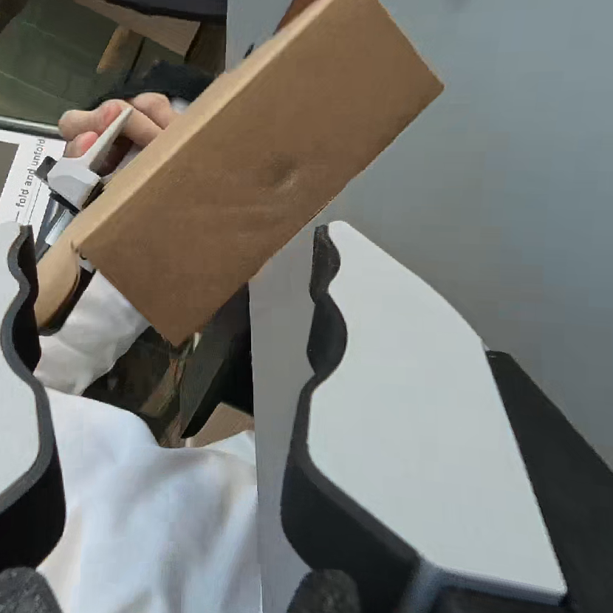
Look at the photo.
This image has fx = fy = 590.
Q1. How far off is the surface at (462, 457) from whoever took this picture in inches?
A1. 3.2

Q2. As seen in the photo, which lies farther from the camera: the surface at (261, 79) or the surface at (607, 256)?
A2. surface at (607, 256)

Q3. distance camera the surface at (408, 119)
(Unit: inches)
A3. 6.8

